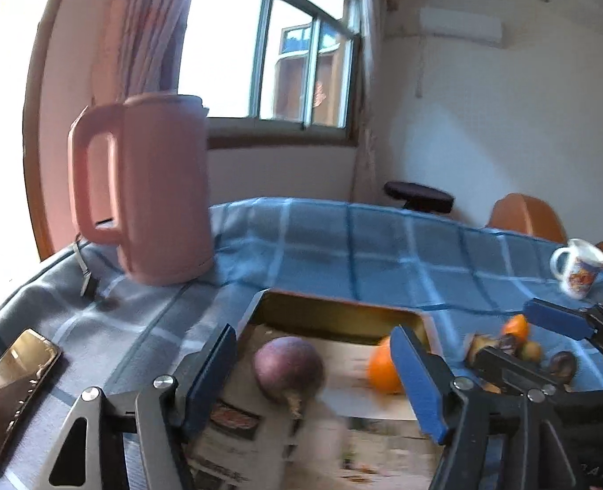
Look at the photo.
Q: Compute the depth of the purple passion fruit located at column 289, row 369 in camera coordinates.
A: Around 14.5 cm.
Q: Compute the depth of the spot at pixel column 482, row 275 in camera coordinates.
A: Around 37.5 cm.
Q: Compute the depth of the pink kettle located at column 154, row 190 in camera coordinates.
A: Around 26.9 cm.
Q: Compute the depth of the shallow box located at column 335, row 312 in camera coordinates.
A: Around 23.3 cm.
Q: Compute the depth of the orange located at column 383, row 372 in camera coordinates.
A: Around 17.4 cm.
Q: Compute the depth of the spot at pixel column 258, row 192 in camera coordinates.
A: Around 150.3 cm.
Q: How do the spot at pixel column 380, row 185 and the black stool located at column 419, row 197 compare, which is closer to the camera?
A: Closer: the black stool located at column 419, row 197
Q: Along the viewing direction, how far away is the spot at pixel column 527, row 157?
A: The camera is 170.9 cm from the spot at pixel column 527, row 157.
